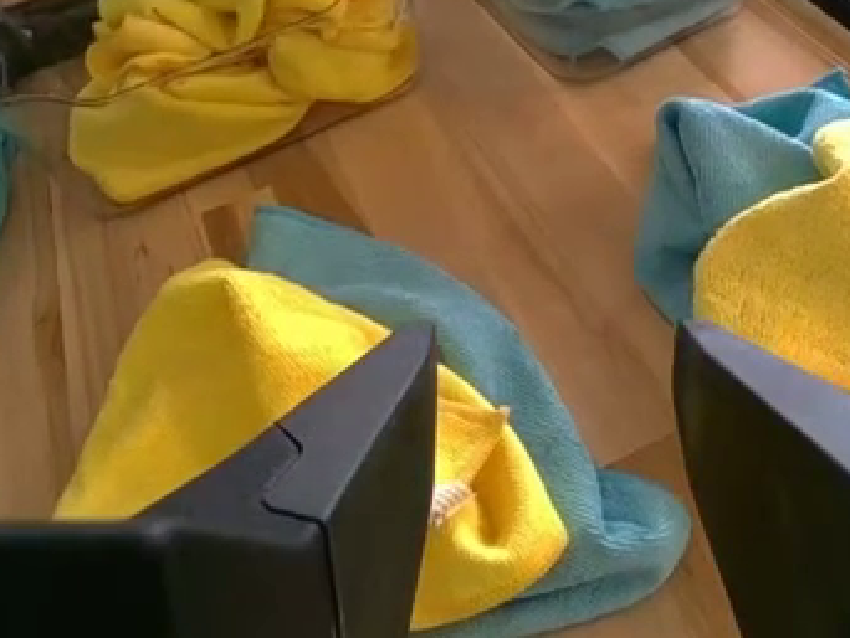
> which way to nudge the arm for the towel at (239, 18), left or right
Left
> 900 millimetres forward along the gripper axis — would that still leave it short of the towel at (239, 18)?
No
